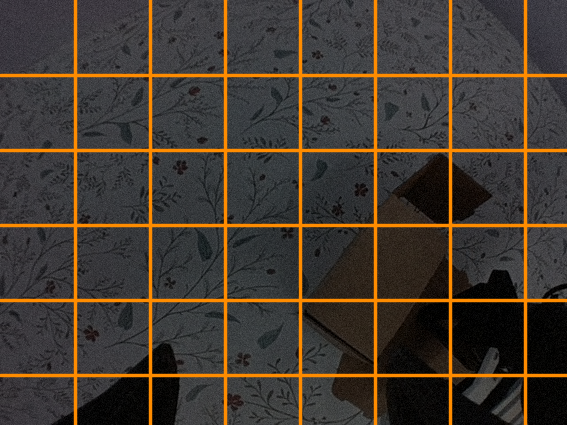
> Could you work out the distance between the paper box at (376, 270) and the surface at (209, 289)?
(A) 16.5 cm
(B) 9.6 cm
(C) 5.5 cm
(A) 16.5 cm
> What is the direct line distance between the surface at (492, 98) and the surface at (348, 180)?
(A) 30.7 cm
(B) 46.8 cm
(A) 30.7 cm
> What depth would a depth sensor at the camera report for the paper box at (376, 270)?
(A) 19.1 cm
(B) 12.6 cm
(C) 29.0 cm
(A) 19.1 cm
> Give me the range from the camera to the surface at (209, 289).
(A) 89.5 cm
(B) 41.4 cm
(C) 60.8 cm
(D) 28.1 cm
(D) 28.1 cm
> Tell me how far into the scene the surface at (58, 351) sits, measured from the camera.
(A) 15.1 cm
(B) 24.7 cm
(B) 24.7 cm
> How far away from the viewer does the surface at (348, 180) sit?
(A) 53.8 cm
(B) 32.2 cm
(B) 32.2 cm
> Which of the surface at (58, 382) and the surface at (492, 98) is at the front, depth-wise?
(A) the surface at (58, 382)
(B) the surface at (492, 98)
(A) the surface at (58, 382)
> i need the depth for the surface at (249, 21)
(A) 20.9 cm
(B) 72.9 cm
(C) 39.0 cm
(C) 39.0 cm
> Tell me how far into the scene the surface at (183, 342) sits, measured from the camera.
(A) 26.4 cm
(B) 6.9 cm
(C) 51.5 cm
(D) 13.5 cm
(A) 26.4 cm
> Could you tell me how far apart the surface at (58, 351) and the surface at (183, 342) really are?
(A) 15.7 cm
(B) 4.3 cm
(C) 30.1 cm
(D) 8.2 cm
(A) 15.7 cm
